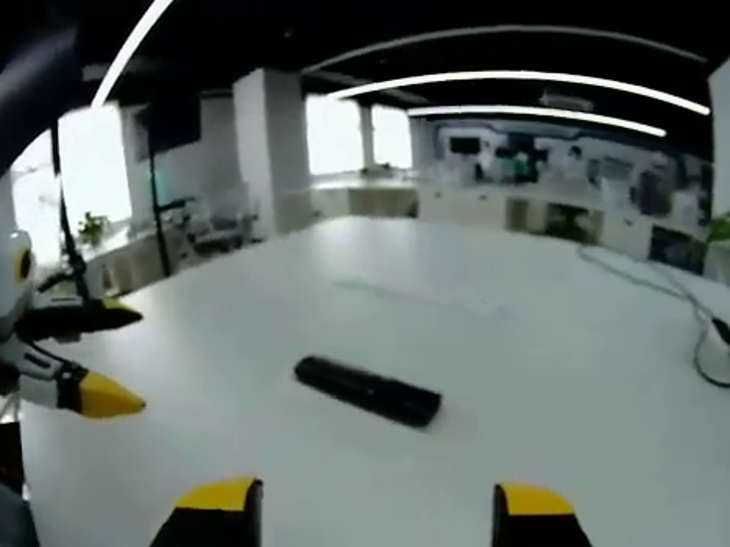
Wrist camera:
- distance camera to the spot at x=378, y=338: 39.6 centimetres
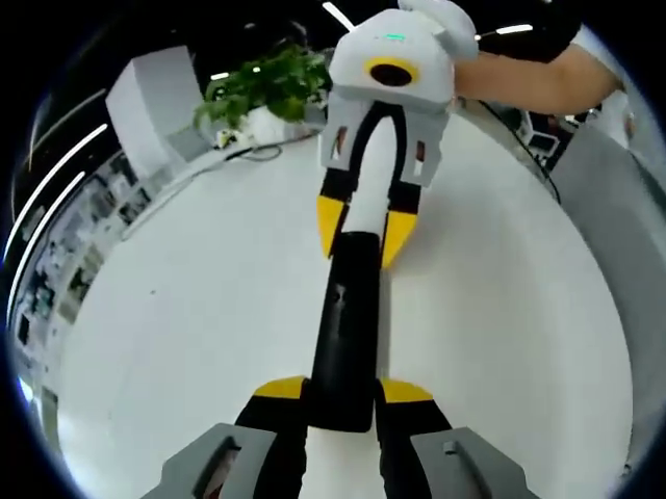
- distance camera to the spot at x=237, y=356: 16.1 centimetres
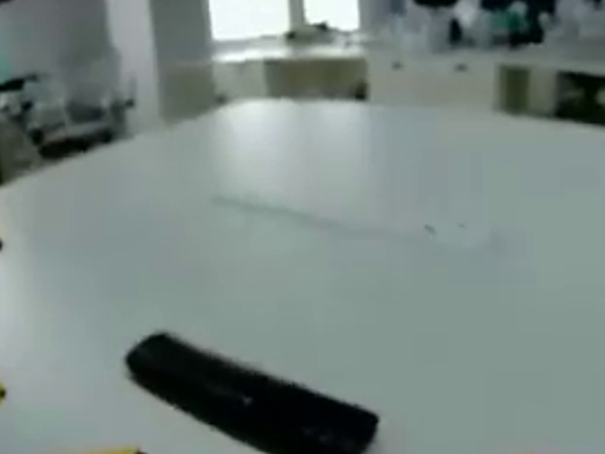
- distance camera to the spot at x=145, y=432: 22.5 centimetres
